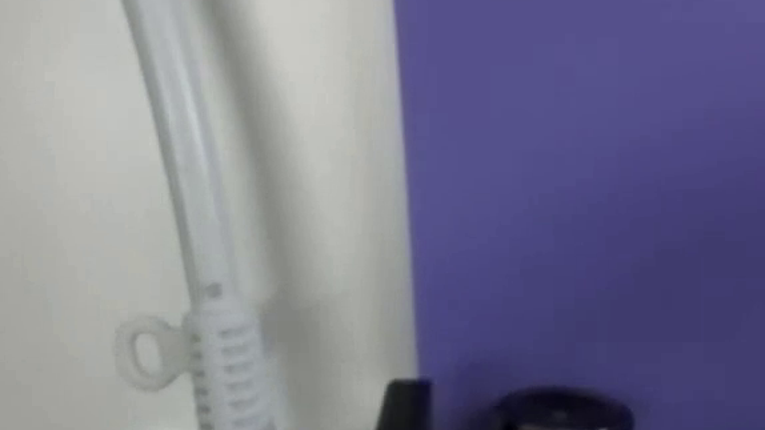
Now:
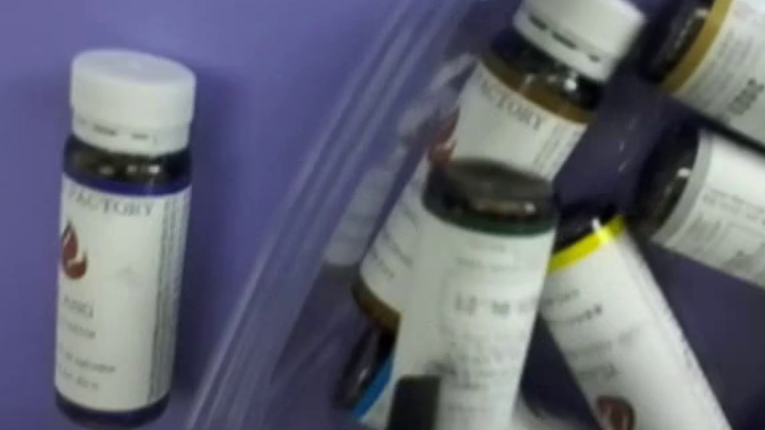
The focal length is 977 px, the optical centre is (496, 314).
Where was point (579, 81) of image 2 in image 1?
out of view
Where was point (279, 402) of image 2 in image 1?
out of view
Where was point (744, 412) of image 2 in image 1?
out of view
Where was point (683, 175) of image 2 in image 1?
out of view
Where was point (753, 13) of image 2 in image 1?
out of view
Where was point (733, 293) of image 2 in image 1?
out of view
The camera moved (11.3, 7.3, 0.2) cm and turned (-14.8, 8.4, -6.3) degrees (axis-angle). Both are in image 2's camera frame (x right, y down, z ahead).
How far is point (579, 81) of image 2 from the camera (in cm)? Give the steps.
Match in image 1: out of view, so can't triangulate
Estimated depth ≈ 17.5 cm
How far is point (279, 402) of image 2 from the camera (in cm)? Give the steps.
Match in image 1: out of view, so can't triangulate
Estimated depth ≈ 23.3 cm
